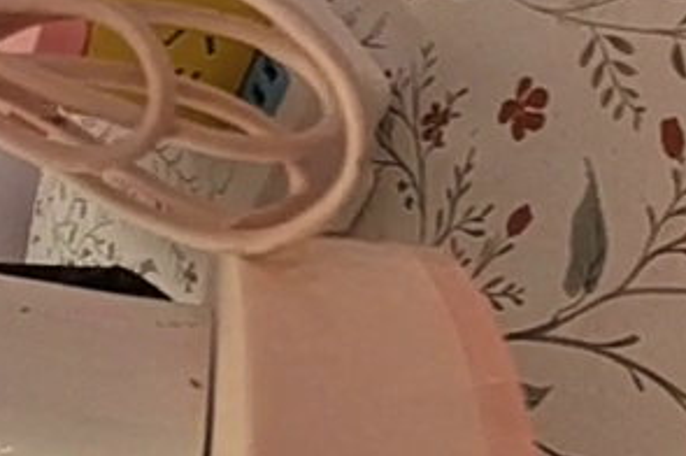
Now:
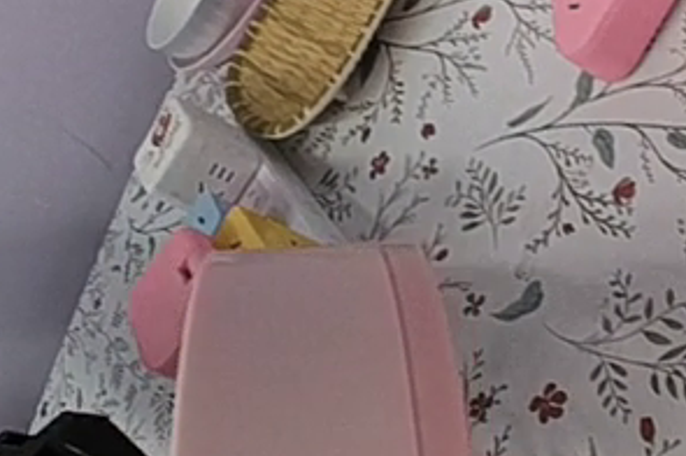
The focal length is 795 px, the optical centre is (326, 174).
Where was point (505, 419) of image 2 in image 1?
[468, 140]
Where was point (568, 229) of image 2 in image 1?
out of view
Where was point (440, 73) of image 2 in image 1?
out of view
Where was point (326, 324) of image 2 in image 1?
moved
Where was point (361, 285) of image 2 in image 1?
moved
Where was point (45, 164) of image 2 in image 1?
out of view
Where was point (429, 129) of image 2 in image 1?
out of view
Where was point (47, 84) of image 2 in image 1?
out of view
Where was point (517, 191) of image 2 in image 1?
out of view
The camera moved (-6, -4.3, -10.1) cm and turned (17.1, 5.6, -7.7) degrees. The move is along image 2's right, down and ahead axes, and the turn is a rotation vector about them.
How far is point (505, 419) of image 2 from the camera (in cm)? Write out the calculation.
Match in image 1: (468, 140)
Lens distortion: too large to triangulate
Depth by eye: about 31.6 cm
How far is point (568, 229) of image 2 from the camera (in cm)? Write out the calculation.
Match in image 1: out of view, so can't triangulate
Depth by eye: about 33.5 cm
